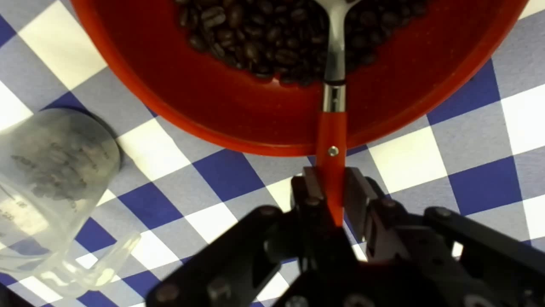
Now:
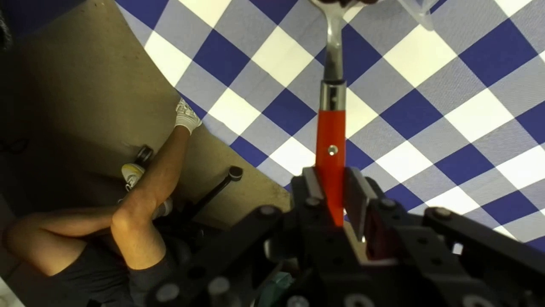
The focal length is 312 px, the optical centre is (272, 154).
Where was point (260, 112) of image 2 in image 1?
[6, 248]
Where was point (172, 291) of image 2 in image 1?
on the gripper
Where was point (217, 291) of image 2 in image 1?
on the gripper
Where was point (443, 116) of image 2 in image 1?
hidden
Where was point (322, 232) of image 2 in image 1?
on the gripper
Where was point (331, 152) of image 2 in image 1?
moved
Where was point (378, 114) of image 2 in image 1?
[121, 279]
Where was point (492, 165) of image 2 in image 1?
out of view
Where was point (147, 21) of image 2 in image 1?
out of view
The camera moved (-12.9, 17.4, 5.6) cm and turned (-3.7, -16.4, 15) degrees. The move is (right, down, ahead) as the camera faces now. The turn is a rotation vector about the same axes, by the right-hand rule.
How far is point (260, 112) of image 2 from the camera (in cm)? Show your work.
Match in image 1: (6, 248)
Lens distortion: small
Corrected for the turn = (6, 248) rotated by (3.7, 16.4, -15) degrees = (159, 257)
Shift in y = 257 - 112 = 145 px
Pixels from centre = 257 - 154 = 103 px
Depth = (focal length · move down - pixels from centre · move ahead) / shift = (312 · 17.4 - 103 · 5.6) / 145 = (5428.8 - 576.8) / 145 = 4852 / 145 = 33.5 cm
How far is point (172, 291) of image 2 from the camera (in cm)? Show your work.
Match in image 1: it moves with the camera, so can't triangulate
Estimated depth ≈ 8.3 cm
